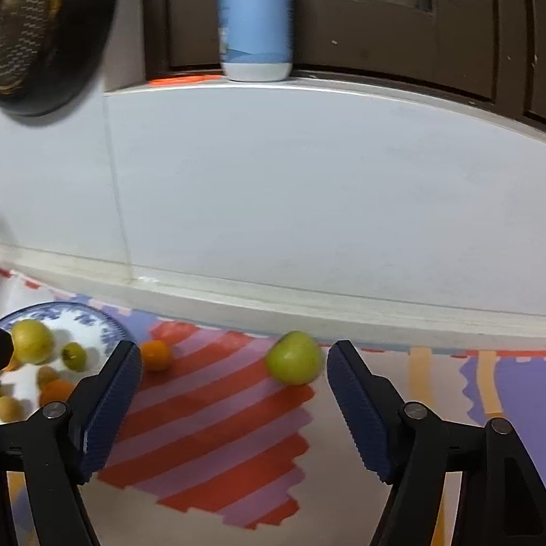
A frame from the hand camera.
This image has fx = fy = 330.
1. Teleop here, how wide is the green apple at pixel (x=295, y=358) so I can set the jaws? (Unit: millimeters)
Approximately 47 mm.
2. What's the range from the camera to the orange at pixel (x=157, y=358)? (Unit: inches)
Somewhere near 11.4 in.
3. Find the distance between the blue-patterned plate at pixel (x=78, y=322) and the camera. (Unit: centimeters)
34.4 cm or so.
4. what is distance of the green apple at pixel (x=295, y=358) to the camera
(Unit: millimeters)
The green apple at pixel (x=295, y=358) sits about 261 mm away.
